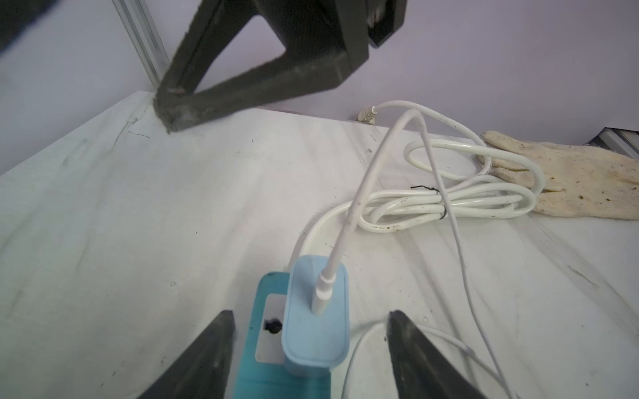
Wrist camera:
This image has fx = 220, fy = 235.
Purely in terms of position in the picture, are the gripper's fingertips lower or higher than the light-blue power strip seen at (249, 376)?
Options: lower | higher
higher
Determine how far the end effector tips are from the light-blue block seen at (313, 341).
0.7 cm.
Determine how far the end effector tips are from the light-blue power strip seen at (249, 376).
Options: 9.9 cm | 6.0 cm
6.0 cm
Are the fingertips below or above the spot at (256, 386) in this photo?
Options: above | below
above
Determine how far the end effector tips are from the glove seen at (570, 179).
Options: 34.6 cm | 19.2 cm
34.6 cm
